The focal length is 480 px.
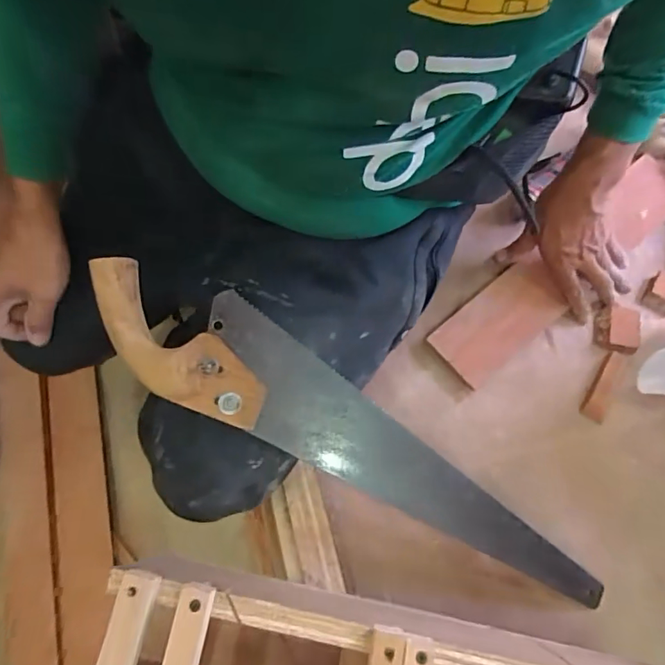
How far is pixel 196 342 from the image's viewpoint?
41.5 cm

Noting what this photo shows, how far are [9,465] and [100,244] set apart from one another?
542mm

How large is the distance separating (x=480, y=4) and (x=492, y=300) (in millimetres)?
407

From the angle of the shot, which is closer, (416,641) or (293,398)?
(416,641)

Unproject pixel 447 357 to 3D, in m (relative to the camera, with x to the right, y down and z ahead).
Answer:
(0.136, 0.029, 0.576)

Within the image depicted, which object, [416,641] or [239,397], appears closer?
[416,641]

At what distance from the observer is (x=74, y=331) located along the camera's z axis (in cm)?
54.3

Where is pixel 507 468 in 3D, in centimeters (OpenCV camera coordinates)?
(19.5, 15.2, 54.1)

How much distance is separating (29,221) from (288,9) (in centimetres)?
36.4

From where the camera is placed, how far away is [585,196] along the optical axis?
0.507 metres

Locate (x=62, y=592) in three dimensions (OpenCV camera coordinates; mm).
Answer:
(-416, 401, 747)

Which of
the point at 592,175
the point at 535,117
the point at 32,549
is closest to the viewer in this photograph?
the point at 535,117

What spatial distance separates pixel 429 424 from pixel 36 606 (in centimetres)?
66.1

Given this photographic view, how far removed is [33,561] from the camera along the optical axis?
2.486 ft

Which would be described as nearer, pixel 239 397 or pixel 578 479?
pixel 239 397

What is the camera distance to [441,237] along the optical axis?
1.587ft

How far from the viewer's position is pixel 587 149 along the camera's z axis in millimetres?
483

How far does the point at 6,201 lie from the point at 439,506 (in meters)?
1.065

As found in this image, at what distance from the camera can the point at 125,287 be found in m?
0.401

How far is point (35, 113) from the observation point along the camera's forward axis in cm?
45.2

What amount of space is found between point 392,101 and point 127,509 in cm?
79.6

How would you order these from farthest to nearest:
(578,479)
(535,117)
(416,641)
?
(578,479) > (535,117) > (416,641)

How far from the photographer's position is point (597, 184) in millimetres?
497
